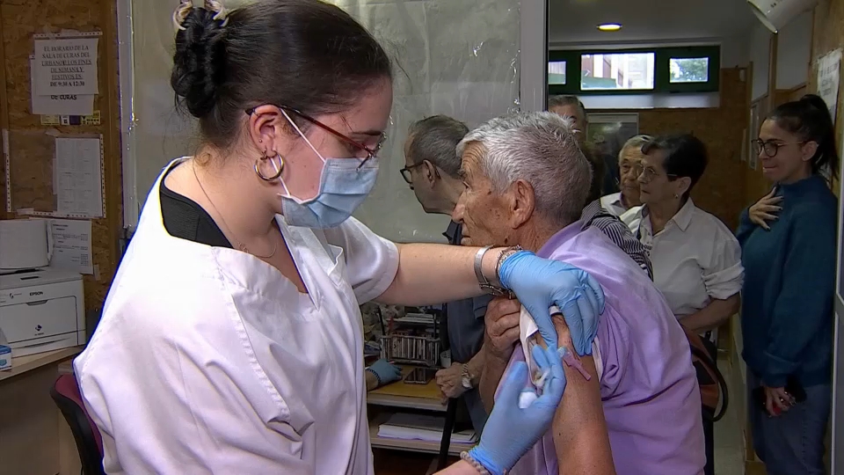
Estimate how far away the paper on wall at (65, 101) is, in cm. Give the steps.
Endpoints: (30, 95), (94, 95)
True size ≈ 26.3 cm
Apparent size = 94 - 30 = 64 px
Focal length ≈ 670 px
Distance = focal length · true size / apparent size = 670 · 26.3 / 64 = 275.3 cm
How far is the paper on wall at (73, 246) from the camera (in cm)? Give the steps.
Endpoints: (70, 219), (71, 270)
True size ≈ 21.5 cm
Apparent size = √((71 - 70)² + (270 - 219)²) = 51 px
Distance = focal length · true size / apparent size = 670 · 21.5 / 51 = 282.5 cm
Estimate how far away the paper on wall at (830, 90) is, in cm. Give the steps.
Endpoints: (841, 48), (832, 121)
True size ≈ 27.6 cm
Apparent size = √((841 - 832)² + (121 - 48)²) = 74 px
Distance = focal length · true size / apparent size = 670 · 27.6 / 74 = 249.9 cm
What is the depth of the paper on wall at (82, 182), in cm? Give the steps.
Endpoints: (78, 137), (79, 217)
True size ≈ 32.9 cm
Apparent size = √((79 - 78)² + (217 - 137)²) = 80 px
Distance = focal length · true size / apparent size = 670 · 32.9 / 80 = 275.5 cm
